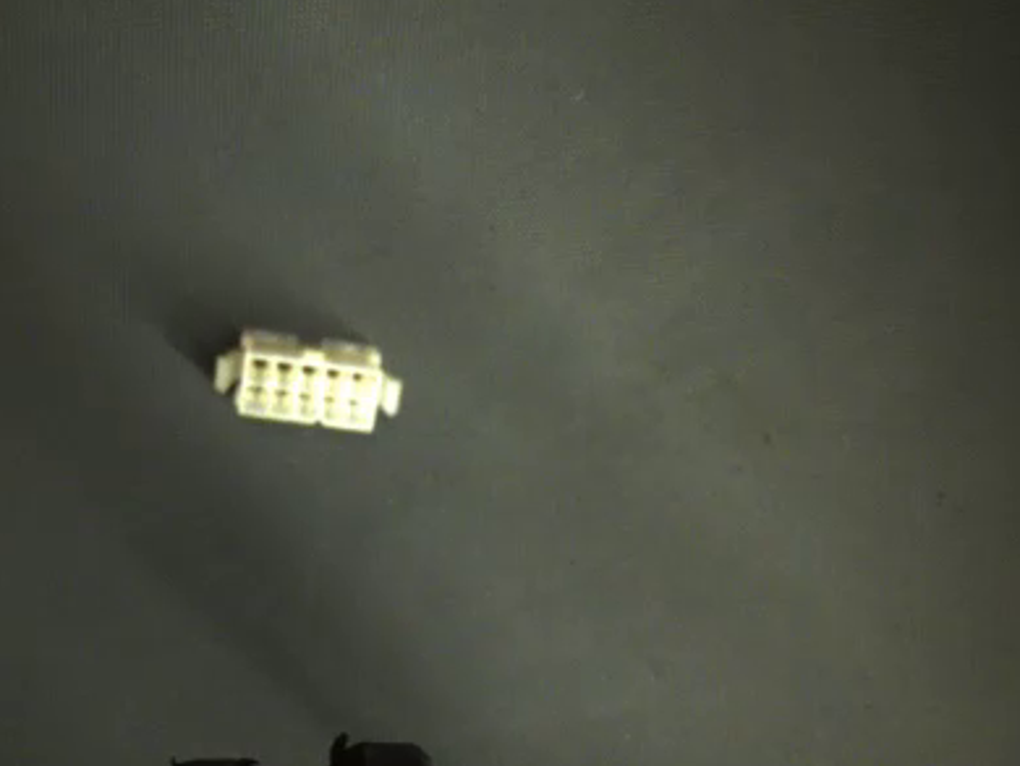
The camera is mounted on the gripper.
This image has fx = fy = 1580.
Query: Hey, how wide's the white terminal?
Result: 13mm.
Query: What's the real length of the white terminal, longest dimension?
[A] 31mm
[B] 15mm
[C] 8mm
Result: [A]
